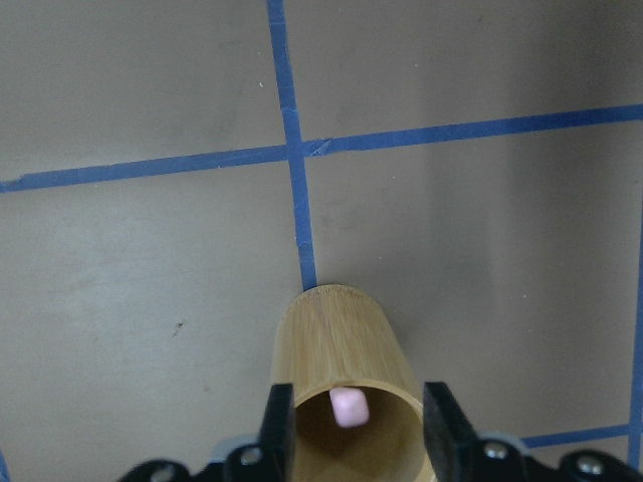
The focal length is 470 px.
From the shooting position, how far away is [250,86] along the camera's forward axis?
11.41 inches

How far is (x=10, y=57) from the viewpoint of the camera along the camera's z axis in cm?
28.0

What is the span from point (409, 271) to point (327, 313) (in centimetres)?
7.8

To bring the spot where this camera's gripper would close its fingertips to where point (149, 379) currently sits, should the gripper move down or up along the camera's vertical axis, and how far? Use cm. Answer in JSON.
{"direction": "down", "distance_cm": 4.1}

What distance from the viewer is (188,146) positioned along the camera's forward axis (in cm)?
29.7

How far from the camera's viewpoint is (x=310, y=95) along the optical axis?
29.3 centimetres

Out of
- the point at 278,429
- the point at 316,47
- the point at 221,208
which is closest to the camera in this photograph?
the point at 278,429

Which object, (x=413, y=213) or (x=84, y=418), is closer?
(x=413, y=213)

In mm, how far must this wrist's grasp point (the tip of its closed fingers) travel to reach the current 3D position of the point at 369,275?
166

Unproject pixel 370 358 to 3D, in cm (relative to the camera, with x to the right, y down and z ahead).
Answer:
(2.2, 5.6, 22.1)

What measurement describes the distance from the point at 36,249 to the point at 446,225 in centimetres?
27.3

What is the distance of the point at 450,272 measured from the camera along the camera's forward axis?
1.062 feet

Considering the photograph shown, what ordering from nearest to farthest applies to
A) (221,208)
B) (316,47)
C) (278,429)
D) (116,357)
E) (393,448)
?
(278,429)
(393,448)
(316,47)
(221,208)
(116,357)

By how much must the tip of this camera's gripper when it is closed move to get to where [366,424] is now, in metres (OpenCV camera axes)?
(0.014, 0.054, 0.124)

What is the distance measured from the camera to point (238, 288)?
1.051 ft

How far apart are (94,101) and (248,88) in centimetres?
9.5

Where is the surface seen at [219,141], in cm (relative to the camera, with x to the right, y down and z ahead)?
(-6.6, -6.4, 29.7)

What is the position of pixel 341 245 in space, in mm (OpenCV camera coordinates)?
(12, 3, 316)

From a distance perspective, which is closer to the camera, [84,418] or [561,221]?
[561,221]

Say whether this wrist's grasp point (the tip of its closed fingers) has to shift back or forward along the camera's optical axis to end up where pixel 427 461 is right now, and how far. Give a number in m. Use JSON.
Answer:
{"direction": "forward", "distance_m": 0.055}

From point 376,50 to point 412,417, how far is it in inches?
8.41

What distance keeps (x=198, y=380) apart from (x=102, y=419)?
0.08 meters

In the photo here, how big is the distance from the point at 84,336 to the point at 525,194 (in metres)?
0.32

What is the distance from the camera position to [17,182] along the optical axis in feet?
0.98

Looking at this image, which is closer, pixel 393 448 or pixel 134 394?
pixel 393 448

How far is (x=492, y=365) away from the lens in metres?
0.34

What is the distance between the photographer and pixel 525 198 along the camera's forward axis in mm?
314
